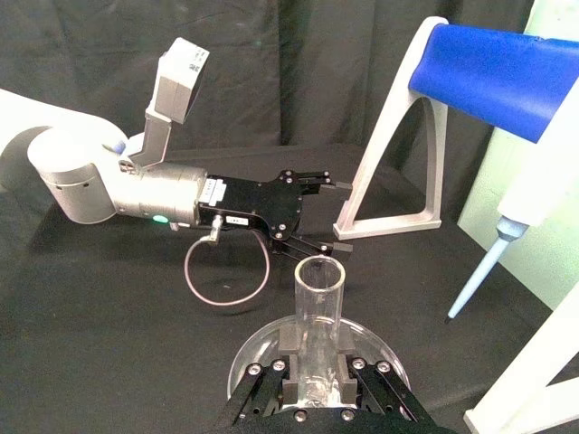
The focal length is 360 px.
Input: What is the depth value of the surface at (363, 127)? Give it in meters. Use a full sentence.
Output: The surface at (363, 127) has a depth from the camera of 0.808 m.
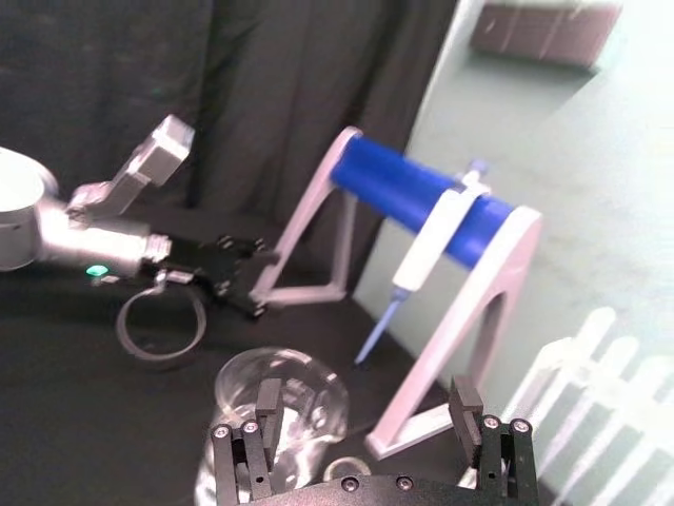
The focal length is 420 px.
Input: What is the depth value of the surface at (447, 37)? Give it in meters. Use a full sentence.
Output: The surface at (447, 37) has a depth from the camera of 0.925 m.
